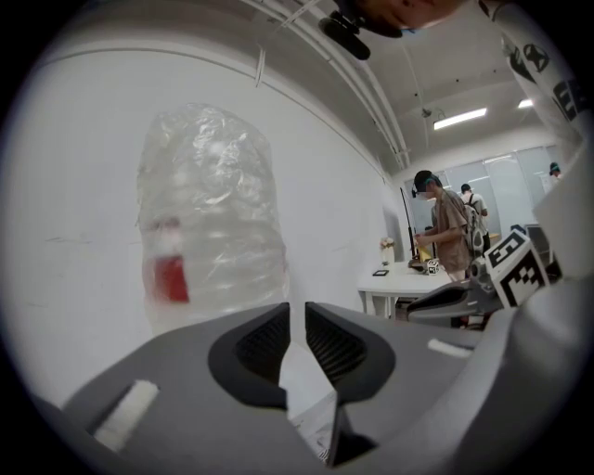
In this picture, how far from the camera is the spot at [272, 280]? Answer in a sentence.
The spot at [272, 280] has a depth from the camera of 191 mm.
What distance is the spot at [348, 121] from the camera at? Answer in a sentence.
From the lens, the spot at [348, 121] is about 1599 mm away.
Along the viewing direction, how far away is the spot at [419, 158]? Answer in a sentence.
Seen from the camera, the spot at [419, 158] lies at a depth of 2585 mm.
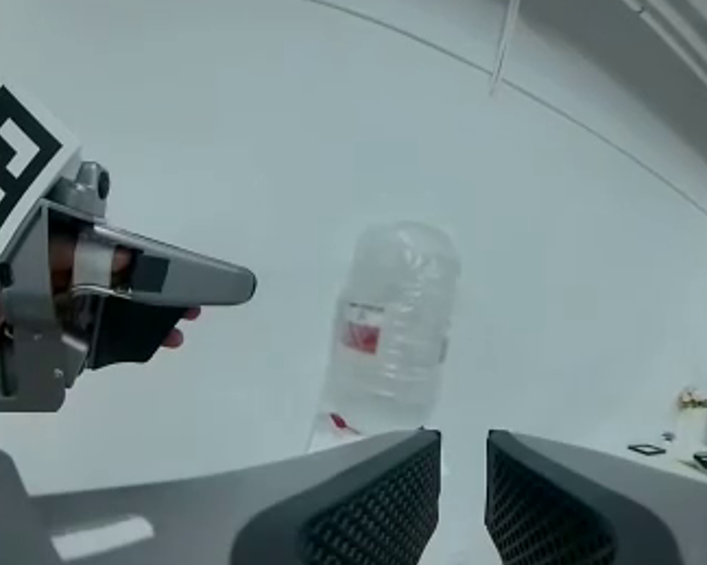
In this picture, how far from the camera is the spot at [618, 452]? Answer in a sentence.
The spot at [618, 452] has a depth from the camera of 980 mm.
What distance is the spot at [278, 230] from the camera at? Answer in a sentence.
From the lens, the spot at [278, 230] is about 911 mm away.
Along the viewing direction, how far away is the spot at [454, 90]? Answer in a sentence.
Seen from the camera, the spot at [454, 90] lies at a depth of 1020 mm.
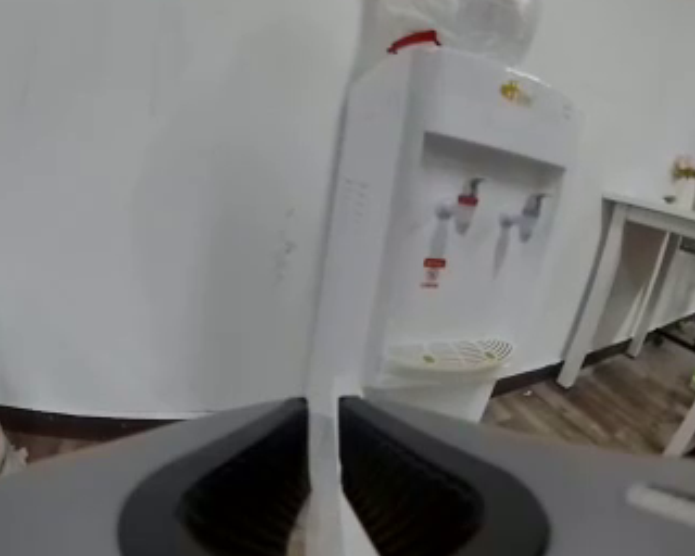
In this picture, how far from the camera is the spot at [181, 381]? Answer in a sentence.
The spot at [181, 381] has a depth from the camera of 639 mm.
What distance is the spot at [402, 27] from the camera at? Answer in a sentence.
From the lens, the spot at [402, 27] is about 384 mm away.
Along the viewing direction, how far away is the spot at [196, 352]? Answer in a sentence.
Seen from the camera, the spot at [196, 352] lies at a depth of 628 mm.
